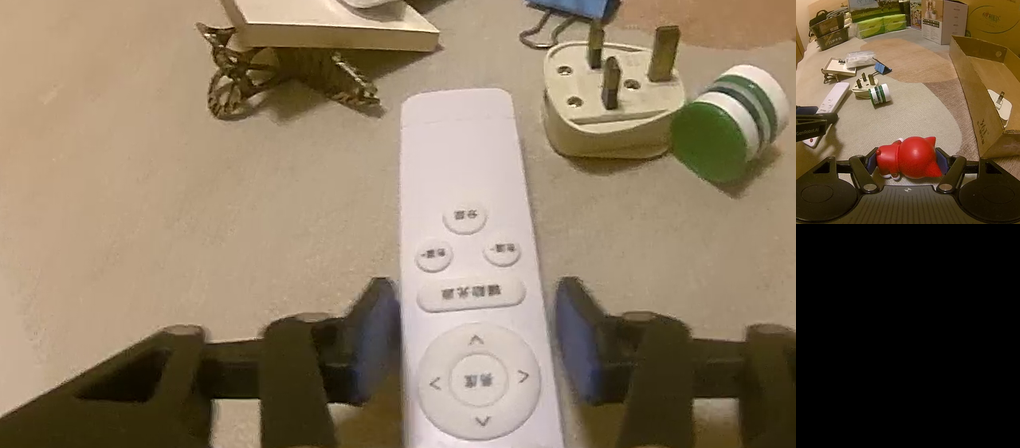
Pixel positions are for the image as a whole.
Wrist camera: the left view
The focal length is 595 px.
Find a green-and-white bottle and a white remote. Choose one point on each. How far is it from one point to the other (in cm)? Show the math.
Green-and-white bottle: at (729, 121), depth ≈ 17.9 cm
White remote: at (467, 185), depth ≈ 16.9 cm
Offset across the image ≈ 8.6 cm
Depth offset = 17.9 - 16.9 = 1.0 cm
Straight-line distance = √(offset across the image² + depth offset²) = √(8.6² + 1.0²) = 8.7 cm
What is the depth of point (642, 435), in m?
0.066
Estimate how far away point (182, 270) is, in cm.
18.1
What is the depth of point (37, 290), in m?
0.174
